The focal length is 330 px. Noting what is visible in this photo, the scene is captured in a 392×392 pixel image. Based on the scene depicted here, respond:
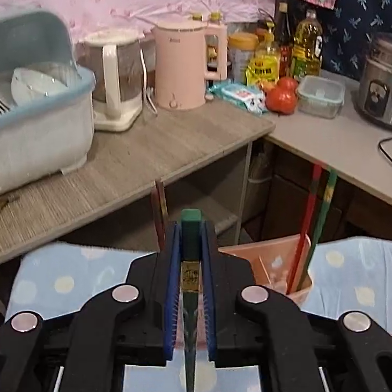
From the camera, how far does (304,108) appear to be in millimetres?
938

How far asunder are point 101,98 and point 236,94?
1.333 feet

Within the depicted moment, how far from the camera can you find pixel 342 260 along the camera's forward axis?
1.731 feet

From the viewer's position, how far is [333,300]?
0.486 m

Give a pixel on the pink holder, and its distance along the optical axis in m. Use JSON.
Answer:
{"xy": [276, 257], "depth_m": 0.427}

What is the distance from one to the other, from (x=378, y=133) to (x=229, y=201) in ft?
1.705

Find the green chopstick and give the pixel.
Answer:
[190,310]

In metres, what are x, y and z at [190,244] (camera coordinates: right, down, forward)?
(-0.002, 0.018, 0.121)

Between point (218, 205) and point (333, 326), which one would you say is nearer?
point (333, 326)

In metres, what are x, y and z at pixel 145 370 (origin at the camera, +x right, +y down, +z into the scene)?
(-0.068, 0.244, 0.409)

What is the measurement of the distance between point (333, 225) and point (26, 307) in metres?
0.867

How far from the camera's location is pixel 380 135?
85.9 centimetres

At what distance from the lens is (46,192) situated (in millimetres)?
601

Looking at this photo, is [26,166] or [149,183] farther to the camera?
[149,183]

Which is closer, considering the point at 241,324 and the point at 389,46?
the point at 241,324

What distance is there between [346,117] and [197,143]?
517 mm

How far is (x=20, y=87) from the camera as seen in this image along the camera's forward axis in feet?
1.932

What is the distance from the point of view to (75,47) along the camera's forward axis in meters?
0.721

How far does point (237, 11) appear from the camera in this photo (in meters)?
1.086
